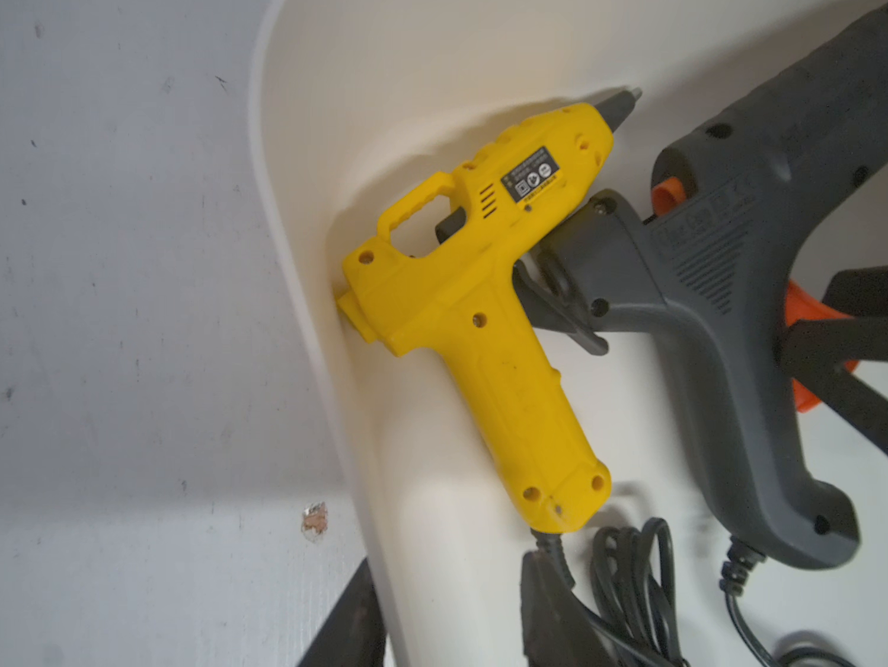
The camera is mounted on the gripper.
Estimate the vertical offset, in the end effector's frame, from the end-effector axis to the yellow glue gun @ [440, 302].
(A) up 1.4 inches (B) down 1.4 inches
A
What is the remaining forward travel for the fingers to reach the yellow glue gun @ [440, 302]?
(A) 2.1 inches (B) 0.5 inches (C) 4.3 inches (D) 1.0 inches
A
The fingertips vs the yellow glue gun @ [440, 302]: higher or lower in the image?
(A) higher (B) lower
B
